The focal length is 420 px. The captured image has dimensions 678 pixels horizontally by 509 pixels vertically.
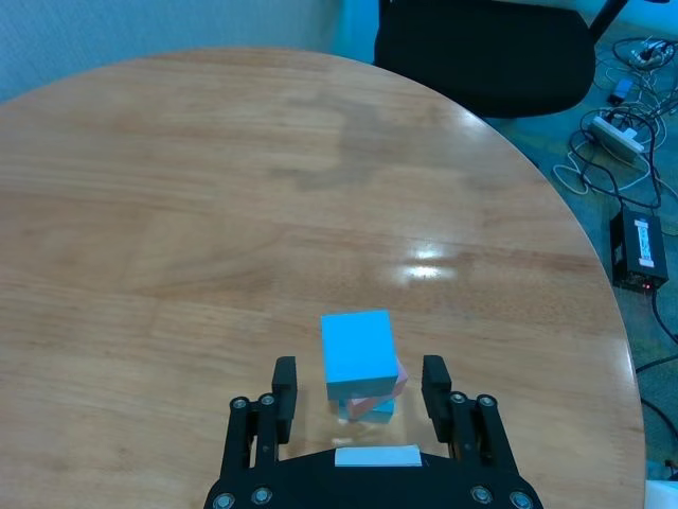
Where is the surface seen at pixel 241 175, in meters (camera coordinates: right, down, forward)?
(-0.078, -0.070, 0.350)

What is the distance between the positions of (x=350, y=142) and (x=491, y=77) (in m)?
0.73

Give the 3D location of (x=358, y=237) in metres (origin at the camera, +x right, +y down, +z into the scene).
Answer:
(0.019, -0.017, 0.316)

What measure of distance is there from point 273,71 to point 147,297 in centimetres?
26.8

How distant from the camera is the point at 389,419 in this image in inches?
9.27

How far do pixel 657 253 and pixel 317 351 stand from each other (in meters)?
1.24

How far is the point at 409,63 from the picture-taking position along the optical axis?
0.97 meters

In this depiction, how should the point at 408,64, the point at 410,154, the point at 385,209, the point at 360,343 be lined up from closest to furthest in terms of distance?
the point at 360,343, the point at 385,209, the point at 410,154, the point at 408,64

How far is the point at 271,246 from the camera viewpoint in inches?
12.26

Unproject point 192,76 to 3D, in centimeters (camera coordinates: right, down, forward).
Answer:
(-14.5, -18.5, 42.1)

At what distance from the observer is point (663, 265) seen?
1105 millimetres

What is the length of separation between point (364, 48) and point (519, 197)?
1.13 m

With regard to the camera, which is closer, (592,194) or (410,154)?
(410,154)

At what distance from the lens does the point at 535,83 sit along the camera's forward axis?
3.048 ft

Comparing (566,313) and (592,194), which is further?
(592,194)

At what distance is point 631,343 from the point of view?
107.2 centimetres

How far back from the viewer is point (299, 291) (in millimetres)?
292

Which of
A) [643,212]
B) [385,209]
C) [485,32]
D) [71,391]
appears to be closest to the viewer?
[71,391]

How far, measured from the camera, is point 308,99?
40.3 centimetres

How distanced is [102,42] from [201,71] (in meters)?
0.18

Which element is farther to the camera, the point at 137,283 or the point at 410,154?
the point at 410,154

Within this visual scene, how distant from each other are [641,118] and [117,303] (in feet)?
5.96

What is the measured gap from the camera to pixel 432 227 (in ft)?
1.06
